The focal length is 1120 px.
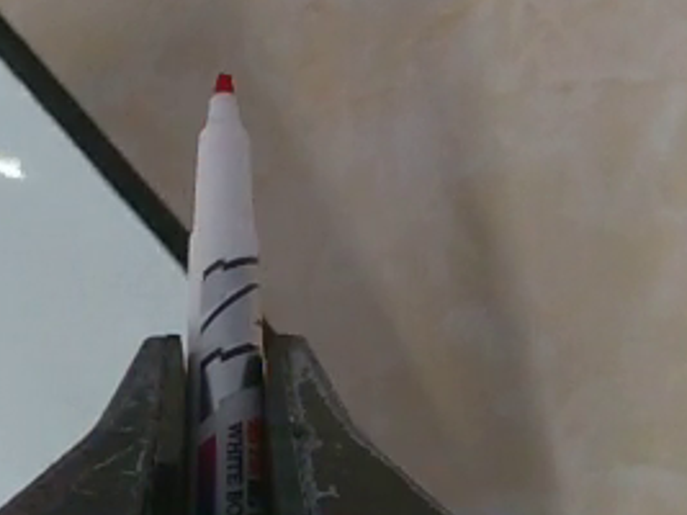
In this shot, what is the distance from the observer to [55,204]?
25.7cm

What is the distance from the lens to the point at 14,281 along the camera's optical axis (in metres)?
0.274

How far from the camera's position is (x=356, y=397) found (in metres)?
0.387

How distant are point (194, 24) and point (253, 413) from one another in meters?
0.355

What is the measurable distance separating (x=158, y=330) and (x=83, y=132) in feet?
0.180

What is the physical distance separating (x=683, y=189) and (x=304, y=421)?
0.254 meters

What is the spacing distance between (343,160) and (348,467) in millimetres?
310

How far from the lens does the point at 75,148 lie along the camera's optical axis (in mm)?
247

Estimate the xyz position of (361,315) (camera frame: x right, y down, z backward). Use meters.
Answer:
(0.005, 0.020, -0.390)

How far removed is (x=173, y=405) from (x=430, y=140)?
11.05 inches

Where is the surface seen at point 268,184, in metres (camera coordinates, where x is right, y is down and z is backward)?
(-0.029, -0.028, -0.417)

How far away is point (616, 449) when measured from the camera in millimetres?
338

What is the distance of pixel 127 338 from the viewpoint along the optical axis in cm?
27.9

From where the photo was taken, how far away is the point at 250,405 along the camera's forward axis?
114 mm

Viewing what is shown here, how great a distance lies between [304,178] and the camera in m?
0.409

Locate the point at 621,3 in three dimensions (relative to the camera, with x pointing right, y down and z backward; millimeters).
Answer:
(86, -80, -352)

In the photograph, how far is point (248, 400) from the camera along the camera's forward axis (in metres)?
0.115
